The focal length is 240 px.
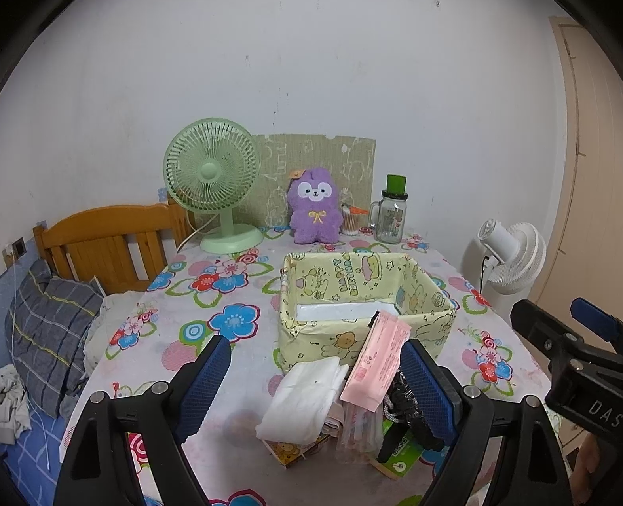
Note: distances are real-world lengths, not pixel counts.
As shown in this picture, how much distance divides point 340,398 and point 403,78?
0.814 meters

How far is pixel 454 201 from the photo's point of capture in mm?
754

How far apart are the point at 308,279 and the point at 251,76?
0.600 m

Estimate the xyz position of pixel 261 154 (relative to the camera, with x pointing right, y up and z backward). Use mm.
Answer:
(-144, 287, -655)

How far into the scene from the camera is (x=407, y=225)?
0.782 m

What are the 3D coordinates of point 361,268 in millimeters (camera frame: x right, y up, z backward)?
(76, -23, -363)

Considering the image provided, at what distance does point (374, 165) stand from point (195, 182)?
50.7cm

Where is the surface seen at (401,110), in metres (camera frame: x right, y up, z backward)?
(0.271, 0.443, -0.617)

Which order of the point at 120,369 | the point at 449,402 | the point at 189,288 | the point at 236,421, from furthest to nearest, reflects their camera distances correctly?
the point at 189,288 > the point at 120,369 > the point at 236,421 > the point at 449,402

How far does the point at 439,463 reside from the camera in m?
0.149

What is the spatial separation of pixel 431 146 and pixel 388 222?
0.329 m

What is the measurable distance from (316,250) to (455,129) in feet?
2.078

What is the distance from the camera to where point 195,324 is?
34.3 centimetres

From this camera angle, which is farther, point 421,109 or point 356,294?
point 421,109

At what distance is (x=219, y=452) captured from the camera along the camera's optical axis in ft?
0.554

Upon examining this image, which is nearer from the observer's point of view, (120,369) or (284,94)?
(120,369)

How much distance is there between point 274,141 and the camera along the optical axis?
643 millimetres

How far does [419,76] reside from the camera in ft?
1.850

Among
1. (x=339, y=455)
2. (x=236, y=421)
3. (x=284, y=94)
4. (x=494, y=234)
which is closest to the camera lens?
(x=339, y=455)

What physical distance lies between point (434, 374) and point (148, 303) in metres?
0.473

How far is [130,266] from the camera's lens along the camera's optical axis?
0.731 m

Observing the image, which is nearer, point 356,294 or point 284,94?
point 356,294

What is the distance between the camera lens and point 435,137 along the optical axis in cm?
65.7
